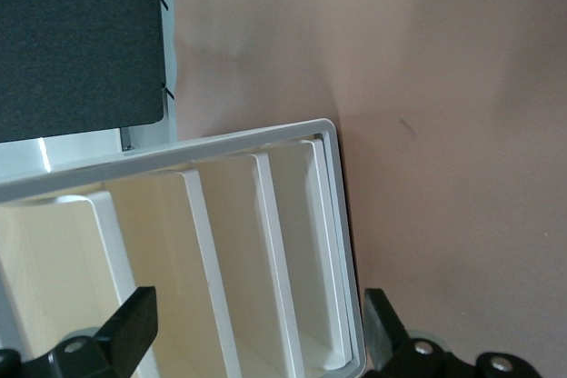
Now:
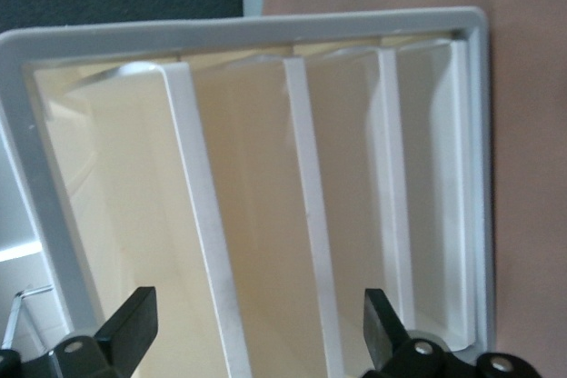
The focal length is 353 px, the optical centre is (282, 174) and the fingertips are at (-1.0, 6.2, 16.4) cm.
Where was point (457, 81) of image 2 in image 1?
[318, 168]
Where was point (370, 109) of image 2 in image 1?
[256, 196]
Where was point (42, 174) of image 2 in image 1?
out of view
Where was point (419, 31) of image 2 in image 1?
[285, 140]
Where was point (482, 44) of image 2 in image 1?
[333, 142]
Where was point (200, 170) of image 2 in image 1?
[122, 266]
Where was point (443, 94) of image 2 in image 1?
[311, 176]
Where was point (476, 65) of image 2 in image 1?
[330, 156]
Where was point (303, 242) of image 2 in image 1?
[207, 302]
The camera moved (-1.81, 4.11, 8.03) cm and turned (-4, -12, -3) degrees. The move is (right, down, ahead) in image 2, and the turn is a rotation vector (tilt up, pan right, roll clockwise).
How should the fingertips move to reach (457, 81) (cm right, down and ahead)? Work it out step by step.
In image 1: (318, 168)
Lens distortion: small
Without the rotation = (318, 168) rotated by (4, 12, 3) degrees = (397, 146)
Disparity in y = 146 - 81 = 65 px
Pixels from centre = 146 - 174 = -28 px
Depth = (focal length * move down - pixels from centre * move ahead) / disparity = (353 * 4.11 - (-28) * 8.03) / 65 = (1450.83 - (-224.84)) / 65 = 1675.67 / 65 = 25.8 cm
Right of the camera ~ 12.9 cm
Down from the camera ~ -6.9 cm
Offset = (right, down, depth) - fingertips = (12.9, -6.9, 25.8) - (-1.0, 6.2, 16.4) = (13.9, -13.1, 9.4) cm
Between the fingers? no
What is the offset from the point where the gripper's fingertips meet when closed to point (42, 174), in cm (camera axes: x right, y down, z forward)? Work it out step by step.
In image 1: out of view, so can't triangulate
Depth ~ 14.8 cm
Right of the camera = (x - centre x) * depth / focal length = (42 - 282) * 14.8 / 353 = -10.1 cm
Down from the camera = (y - centre y) * depth / focal length = (174 - 174) * 14.8 / 353 = 0.0 cm
Offset = (right, down, depth) - fingertips = (-10.1, 0.0, 14.8) - (-1.0, 6.2, 16.4) = (-9.1, -6.2, -1.6) cm
Between the fingers? no
